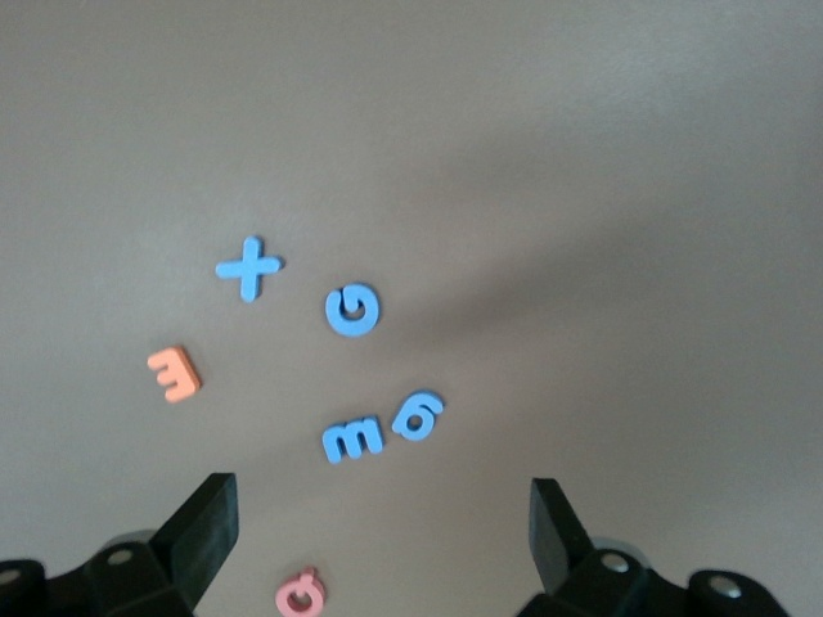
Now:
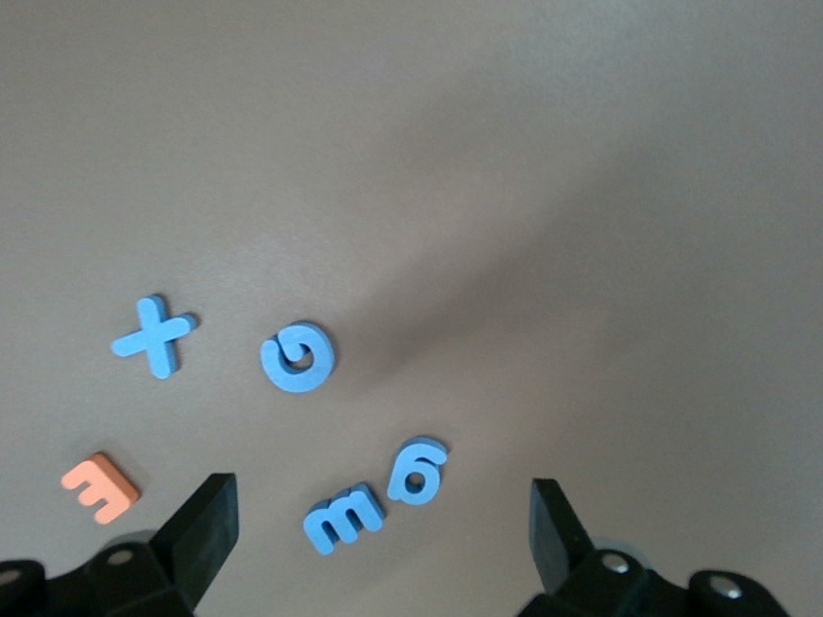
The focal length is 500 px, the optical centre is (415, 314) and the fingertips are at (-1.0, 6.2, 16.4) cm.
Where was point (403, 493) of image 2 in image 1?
[404, 429]
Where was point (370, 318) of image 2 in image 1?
[413, 293]
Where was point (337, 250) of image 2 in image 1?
[401, 237]
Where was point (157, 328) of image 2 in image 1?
[254, 263]
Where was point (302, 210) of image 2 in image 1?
[382, 201]
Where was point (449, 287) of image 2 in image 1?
[476, 284]
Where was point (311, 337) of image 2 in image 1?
[367, 296]
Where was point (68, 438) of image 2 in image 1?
[160, 330]
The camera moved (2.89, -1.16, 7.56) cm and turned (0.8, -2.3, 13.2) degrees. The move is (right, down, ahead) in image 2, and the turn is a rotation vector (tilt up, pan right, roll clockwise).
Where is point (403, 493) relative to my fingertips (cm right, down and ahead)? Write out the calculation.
Same point in image 1: (404, 429)
Lens distortion: small
Without the rotation = (404, 429) rotated by (-0.8, 2.3, -13.2) degrees = (451, 434)
Parallax in y = 434 − 493 = -59 px
Pixels from centre = 434 − 314 = 120 px
Depth = (focal length × move down − pixels from centre × move ahead) ÷ parallax = (500 × (-1.16) − 120 × 7.56) ÷ (-59) = (-580 − 907.2) ÷ (-59) = -1487.2 ÷ (-59) = 25.2 cm
Right of the camera = (x − centre x) × depth ÷ focal length = (403 − 415) × 25.2 ÷ 500 = -0.6 cm
Down from the camera = (y − centre y) × depth ÷ focal length = (493 − 314) × 25.2 ÷ 500 = 9.0 cm
Offset = (right, down, depth) − fingertips = (-0.6, 9.0, 25.2) − (-1.0, 6.2, 16.4) = (0.4, 2.8, 8.8) cm
Between the fingers? no
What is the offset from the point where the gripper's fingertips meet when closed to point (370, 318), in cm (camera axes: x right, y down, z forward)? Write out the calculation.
Same point in image 1: (413, 293)
Lens distortion: small
Without the rotation = (413, 293) rotated by (-0.8, 2.3, -13.2) degrees = (429, 299)
Parallax in x = 429 − 370 = 59 px
Pixels from centre = 429 − 415 = 14 px
Depth = (focal length × move right − pixels from centre × move ahead) ÷ parallax = (500 × 2.89 − 14 × 7.56) ÷ 59 = (1445 − 105.84) ÷ 59 = 1339.16 ÷ 59 = 22.7 cm
Right of the camera = (x − centre x) × depth ÷ focal length = (370 − 415) × 22.7 ÷ 500 = -2.0 cm
Down from the camera = (y − centre y) × depth ÷ focal length = (318 − 314) × 22.7 ÷ 500 = 0.2 cm
Offset = (right, down, depth) − fingertips = (-2.0, 0.2, 22.7) − (-1.0, 6.2, 16.4) = (-1.0, -6.0, 6.3) cm
Between the fingers? no
